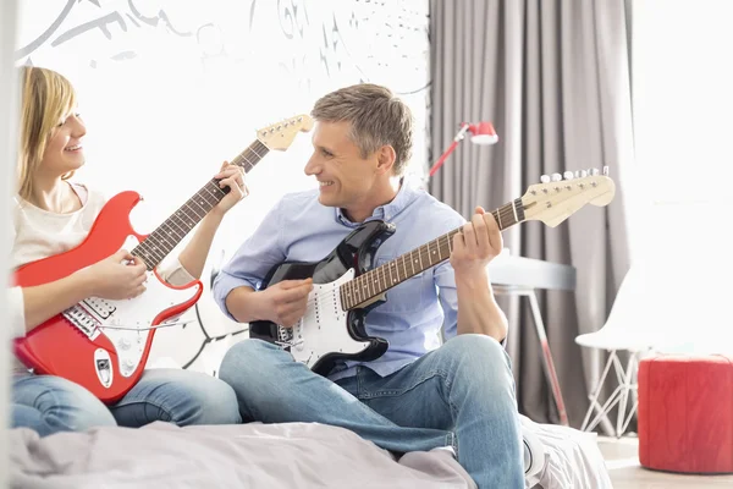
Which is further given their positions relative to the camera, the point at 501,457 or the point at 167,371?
the point at 167,371

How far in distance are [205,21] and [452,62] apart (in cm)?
129

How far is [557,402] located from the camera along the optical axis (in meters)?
3.04

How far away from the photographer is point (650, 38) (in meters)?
3.34

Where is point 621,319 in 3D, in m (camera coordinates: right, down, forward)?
(0.86, 0.25, 3.01)

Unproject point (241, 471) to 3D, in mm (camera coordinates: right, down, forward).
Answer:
(-158, 286, 1131)

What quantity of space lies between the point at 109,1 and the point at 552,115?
1738 mm

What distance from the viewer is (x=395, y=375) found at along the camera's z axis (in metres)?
1.52

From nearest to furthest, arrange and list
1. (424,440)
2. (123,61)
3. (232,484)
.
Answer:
(232,484), (424,440), (123,61)

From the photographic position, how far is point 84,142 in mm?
2209

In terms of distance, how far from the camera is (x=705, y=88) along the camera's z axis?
3268 millimetres

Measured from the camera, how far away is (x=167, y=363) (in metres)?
2.32

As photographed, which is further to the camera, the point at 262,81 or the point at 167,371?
the point at 262,81

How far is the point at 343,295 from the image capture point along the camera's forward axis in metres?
1.62

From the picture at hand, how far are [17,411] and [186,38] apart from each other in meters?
1.54

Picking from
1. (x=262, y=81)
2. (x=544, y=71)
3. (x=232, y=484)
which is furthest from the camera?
(x=544, y=71)

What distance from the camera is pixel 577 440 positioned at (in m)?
1.64

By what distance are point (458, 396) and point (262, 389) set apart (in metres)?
0.34

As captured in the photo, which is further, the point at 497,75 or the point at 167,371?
the point at 497,75

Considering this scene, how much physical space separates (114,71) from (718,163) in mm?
2143

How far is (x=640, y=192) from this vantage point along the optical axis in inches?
131

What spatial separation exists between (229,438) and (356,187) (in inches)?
25.1

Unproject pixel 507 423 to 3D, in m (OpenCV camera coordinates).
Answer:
(0.20, 0.25, 1.25)
